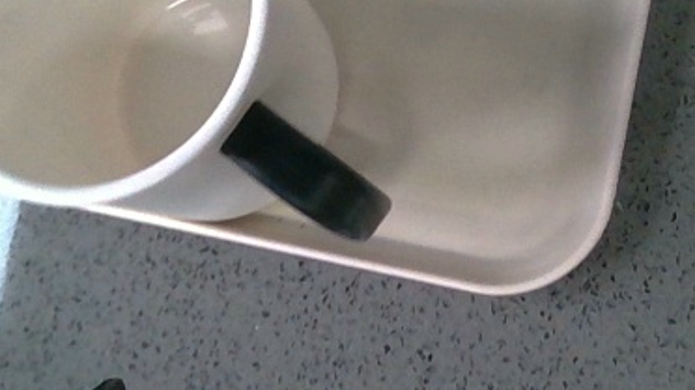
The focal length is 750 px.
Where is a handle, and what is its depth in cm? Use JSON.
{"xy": [292, 165], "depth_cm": 17.9}
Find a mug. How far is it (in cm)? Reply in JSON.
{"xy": [126, 53], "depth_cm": 26.5}
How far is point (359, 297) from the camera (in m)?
0.247
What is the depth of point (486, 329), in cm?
23.9
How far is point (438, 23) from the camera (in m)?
0.249
